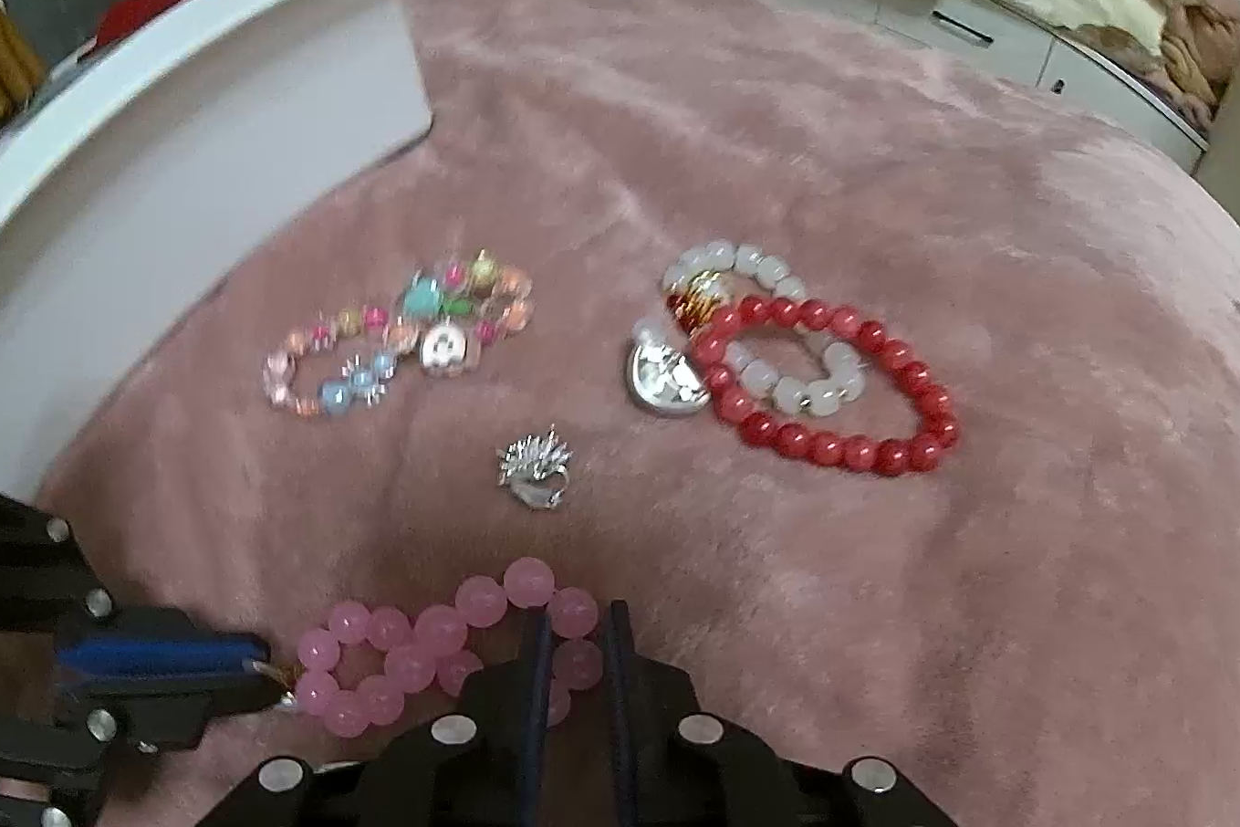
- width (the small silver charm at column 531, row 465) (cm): 1.8
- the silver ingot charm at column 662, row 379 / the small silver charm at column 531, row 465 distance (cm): 4.4
